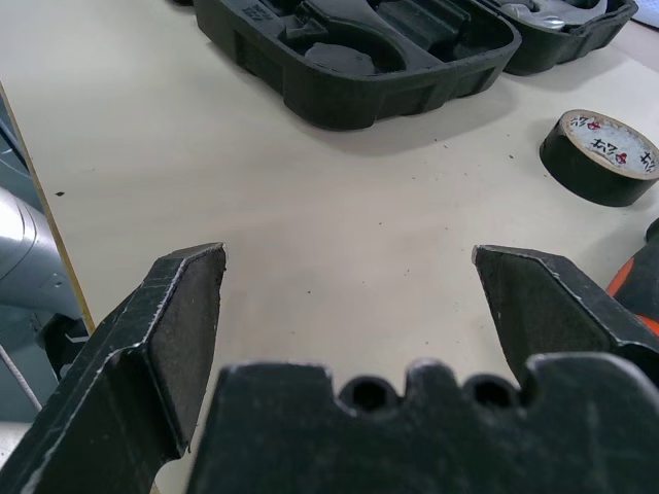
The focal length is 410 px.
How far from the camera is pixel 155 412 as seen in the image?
0.06 metres

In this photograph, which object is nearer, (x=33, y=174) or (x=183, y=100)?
(x=33, y=174)

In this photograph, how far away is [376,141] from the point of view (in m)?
0.18

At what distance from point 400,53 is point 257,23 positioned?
66 mm

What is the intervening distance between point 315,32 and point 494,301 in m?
0.16

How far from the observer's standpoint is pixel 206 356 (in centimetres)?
8.2

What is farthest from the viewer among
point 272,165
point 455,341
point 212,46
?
point 212,46

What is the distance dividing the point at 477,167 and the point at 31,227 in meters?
0.36

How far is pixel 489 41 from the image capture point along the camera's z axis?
222mm

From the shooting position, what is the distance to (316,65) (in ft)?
0.51

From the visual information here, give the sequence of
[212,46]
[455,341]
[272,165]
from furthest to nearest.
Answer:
[212,46], [272,165], [455,341]

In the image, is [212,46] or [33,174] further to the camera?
[212,46]

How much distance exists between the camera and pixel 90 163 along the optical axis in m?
0.14

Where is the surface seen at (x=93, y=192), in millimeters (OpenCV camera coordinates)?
(-76, -16, 132)

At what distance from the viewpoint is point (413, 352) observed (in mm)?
114

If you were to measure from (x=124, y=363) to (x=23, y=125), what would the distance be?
5.24 inches

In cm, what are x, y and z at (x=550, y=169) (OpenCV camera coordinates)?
(10.9, -3.5, 19.5)

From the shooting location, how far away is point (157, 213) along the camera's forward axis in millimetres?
131

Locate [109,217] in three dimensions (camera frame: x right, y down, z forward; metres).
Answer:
(-0.068, -0.008, 0.127)

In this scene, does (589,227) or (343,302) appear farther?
(589,227)

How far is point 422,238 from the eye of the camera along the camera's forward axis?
0.15 metres

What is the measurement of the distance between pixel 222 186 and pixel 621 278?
0.14m

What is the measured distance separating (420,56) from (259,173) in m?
0.10
